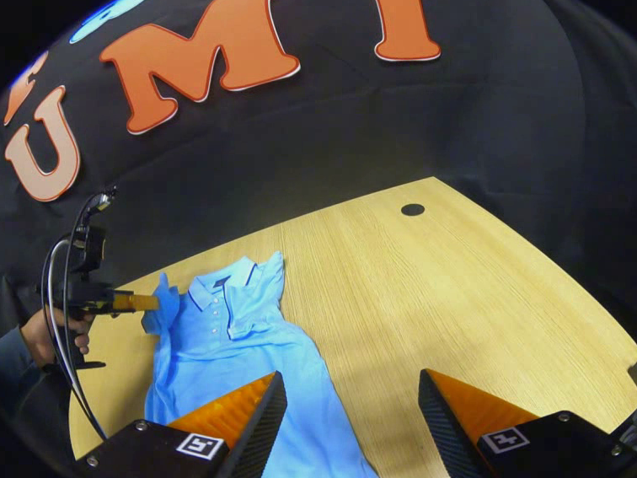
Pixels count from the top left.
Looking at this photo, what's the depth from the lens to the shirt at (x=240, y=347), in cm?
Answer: Approximately 36.1 cm.
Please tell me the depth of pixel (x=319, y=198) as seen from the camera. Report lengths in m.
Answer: 0.659 m or so.
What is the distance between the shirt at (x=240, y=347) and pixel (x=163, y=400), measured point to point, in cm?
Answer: Looks like 17.2 cm.
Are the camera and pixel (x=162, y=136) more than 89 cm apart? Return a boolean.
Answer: false
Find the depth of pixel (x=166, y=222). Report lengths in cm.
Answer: Roughly 59.1 cm from the viewpoint.
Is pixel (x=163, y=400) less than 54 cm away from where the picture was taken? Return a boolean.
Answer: true
